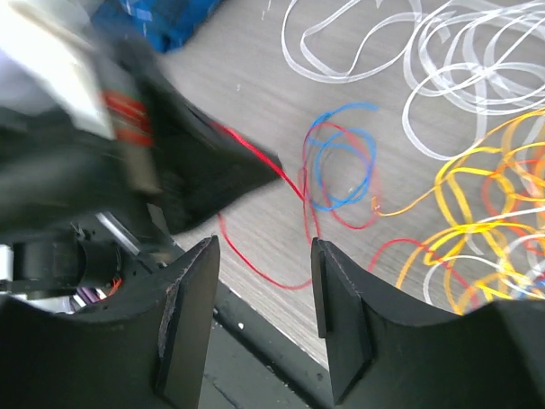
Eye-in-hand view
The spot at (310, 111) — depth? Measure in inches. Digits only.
16
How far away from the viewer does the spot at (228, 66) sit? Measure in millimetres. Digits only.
472
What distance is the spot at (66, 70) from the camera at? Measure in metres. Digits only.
0.11
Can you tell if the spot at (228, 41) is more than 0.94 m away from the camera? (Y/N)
N.
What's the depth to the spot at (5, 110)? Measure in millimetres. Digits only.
147
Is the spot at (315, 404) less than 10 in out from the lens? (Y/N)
N.
